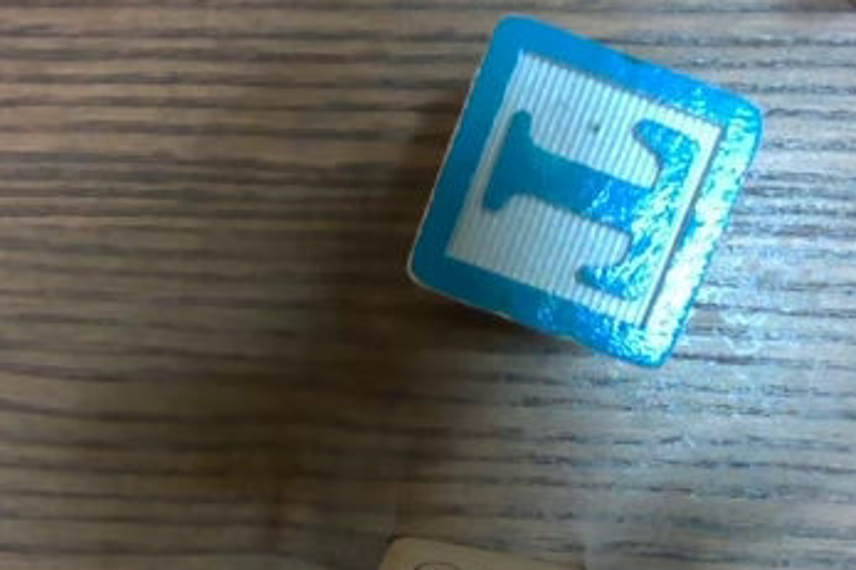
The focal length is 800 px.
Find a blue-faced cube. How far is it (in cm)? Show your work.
Location: (605, 146)
Edges: (451, 143), (717, 242)
Size in pixels = √((717 - 451)² + (242 - 143)²) = 284 px
Real size ≈ 3.1 cm
Distance from the camera = focal length · real size / size in pixels = 800 · 3.1 / 284 = 8.7 cm
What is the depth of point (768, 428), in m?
0.118
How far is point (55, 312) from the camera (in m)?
0.124
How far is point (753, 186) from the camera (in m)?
0.115
